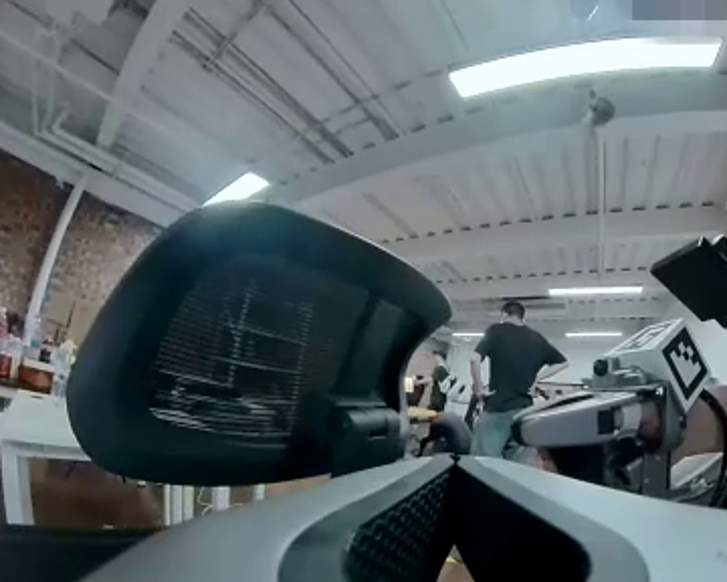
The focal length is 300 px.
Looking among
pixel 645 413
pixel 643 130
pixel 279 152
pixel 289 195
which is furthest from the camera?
pixel 289 195

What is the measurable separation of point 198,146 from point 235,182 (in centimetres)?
110.7

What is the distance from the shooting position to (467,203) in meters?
3.169

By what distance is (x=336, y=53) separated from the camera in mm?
1854

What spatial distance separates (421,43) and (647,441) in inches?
88.73

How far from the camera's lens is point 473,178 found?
9.077 feet

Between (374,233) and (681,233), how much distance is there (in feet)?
12.562

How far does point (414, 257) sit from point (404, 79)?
8.331ft

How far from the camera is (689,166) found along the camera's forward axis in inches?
62.96

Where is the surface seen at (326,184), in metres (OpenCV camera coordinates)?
(-0.388, -1.038, 3.013)

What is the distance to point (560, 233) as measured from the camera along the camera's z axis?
2.901 metres

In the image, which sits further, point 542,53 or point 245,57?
point 245,57

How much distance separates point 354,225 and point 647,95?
357.7cm

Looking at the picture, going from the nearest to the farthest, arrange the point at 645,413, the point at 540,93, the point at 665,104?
the point at 645,413 → the point at 665,104 → the point at 540,93

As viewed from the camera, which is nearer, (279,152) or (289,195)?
(279,152)

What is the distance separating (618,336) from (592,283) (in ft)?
3.965

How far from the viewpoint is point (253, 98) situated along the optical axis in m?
2.373

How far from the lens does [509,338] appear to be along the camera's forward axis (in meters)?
1.959

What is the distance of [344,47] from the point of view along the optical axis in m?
1.799

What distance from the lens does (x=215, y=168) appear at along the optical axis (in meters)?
3.468

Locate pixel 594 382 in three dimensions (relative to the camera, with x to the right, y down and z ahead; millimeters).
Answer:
(221, 90, 231)

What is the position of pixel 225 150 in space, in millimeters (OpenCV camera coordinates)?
(-1497, -1460, 3119)

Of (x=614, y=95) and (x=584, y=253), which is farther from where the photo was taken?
(x=584, y=253)
